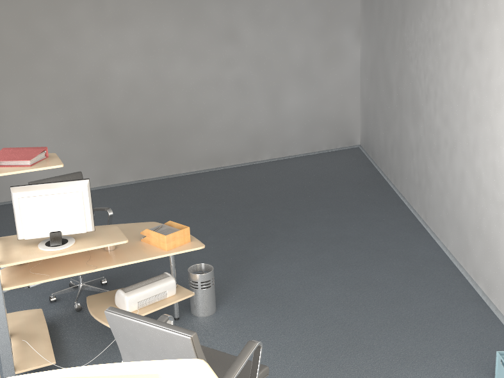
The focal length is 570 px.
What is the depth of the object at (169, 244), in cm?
420.5
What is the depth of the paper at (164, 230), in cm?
419.7
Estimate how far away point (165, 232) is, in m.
4.162
